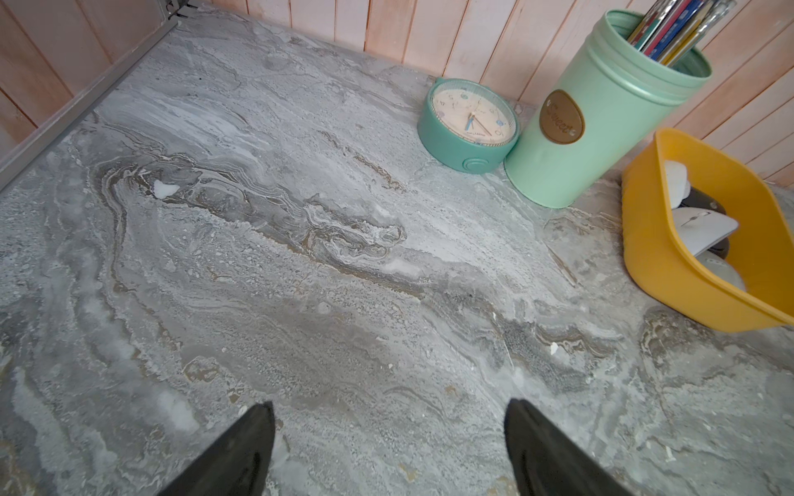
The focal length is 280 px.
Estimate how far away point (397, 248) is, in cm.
27.1
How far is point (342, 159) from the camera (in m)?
0.31
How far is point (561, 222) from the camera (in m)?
0.34
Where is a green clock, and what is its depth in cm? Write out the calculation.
Location: (467, 128)
Opposite edges: (423, 109), (513, 145)
Apparent size = √((513 - 423)² + (145 - 109)²) = 97 px
True size ≈ 11.1 cm
Depth = focal length · true size / apparent size = 280 · 11.1 / 97 = 32.0 cm
